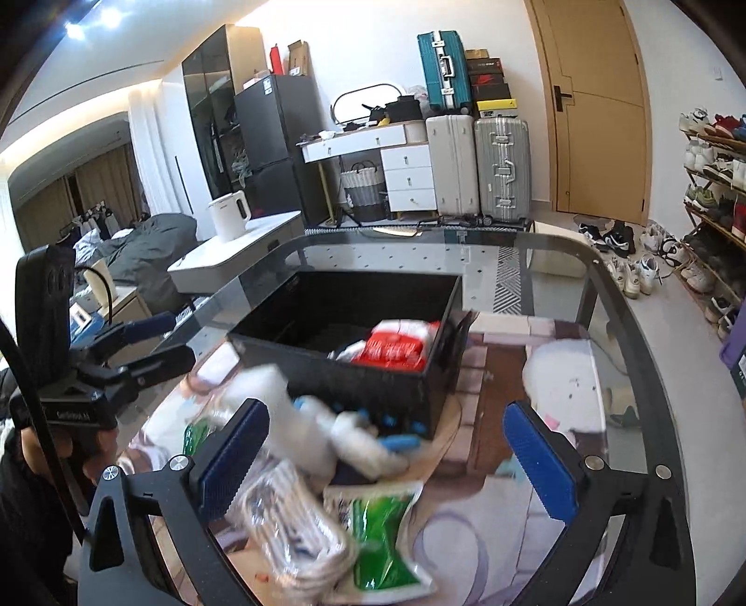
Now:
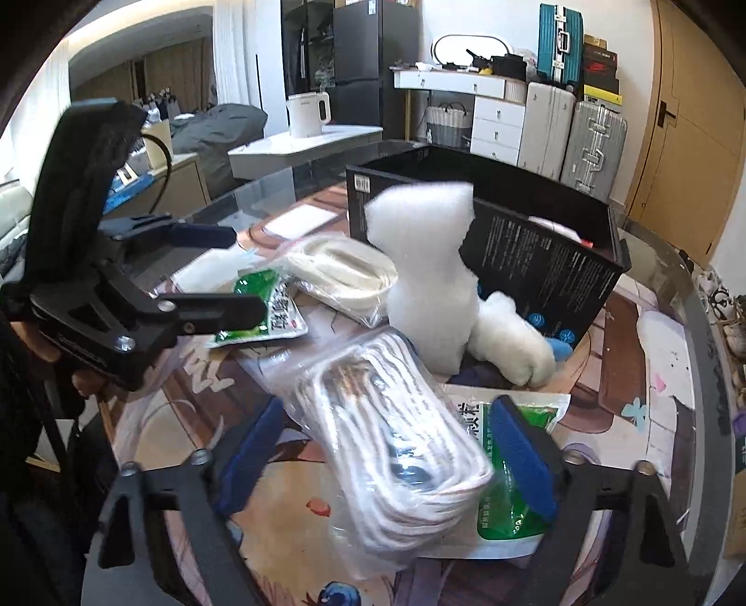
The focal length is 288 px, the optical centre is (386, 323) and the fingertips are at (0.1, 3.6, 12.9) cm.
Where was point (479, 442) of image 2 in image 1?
[348, 527]
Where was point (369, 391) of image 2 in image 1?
[275, 504]
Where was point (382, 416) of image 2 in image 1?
[282, 519]
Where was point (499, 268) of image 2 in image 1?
[342, 392]
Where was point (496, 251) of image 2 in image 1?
[335, 383]
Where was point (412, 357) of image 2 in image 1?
[292, 476]
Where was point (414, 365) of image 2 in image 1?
[297, 482]
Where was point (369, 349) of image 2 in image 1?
[272, 476]
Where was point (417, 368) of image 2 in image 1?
[299, 485]
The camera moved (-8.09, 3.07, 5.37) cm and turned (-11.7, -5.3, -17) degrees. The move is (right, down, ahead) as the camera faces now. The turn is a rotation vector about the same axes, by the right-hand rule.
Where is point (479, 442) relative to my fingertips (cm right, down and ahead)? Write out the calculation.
Same point in image 1: (348, 527)
Lens distortion: too large to triangulate
Depth by eye ≈ 11.2 cm
Right of the camera ≈ 4.0 cm
Down from the camera ≈ 5.1 cm
Offset = (right, down, depth) - fingertips = (4.0, 5.1, 11.2) - (0.1, 3.6, 12.9) = (3.9, 1.5, -1.7) cm
Between the fingers? maybe
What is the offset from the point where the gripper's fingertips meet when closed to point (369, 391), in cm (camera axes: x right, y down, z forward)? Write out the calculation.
Same point in image 1: (275, 504)
Lens distortion: too large to triangulate
Depth by eye ≈ 11.6 cm
Right of the camera = (x - centre x) · depth / focal length = (369 - 386) · 11.6 / 288 = -0.7 cm
Down from the camera = (y - centre y) · depth / focal length = (391 - 323) · 11.6 / 288 = 2.7 cm
Offset = (right, down, depth) - fingertips = (-0.7, 2.7, 11.6) - (0.1, 3.6, 12.9) = (-0.8, -0.9, -1.3) cm
Between the fingers? maybe
